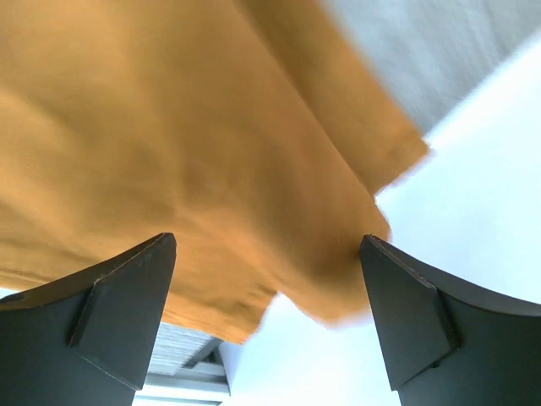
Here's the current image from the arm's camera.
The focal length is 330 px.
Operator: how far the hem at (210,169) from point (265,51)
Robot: about 5.4 centimeters
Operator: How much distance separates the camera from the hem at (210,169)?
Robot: about 14.9 centimeters
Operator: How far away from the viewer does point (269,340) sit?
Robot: about 28.8 centimeters
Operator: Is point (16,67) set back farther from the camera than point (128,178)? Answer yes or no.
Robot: no
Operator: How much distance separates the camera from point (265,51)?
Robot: about 13.0 centimeters
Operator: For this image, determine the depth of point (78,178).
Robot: about 14.0 centimeters
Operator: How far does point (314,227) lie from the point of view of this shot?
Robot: about 15.5 centimeters
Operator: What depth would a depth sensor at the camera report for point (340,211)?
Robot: about 15.8 centimeters
